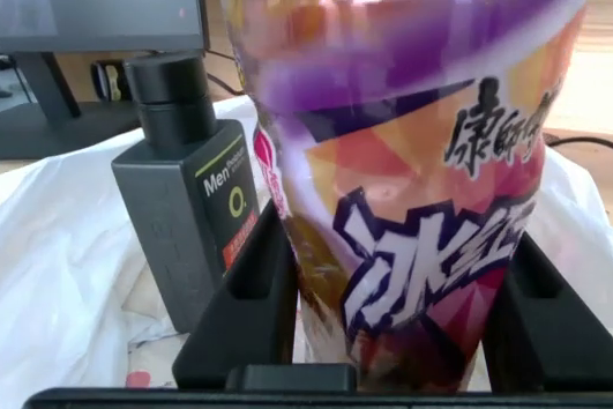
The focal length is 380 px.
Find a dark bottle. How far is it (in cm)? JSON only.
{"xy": [182, 172], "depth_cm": 14.9}
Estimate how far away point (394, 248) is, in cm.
6.3
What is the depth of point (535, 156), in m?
0.062
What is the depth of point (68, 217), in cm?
19.0
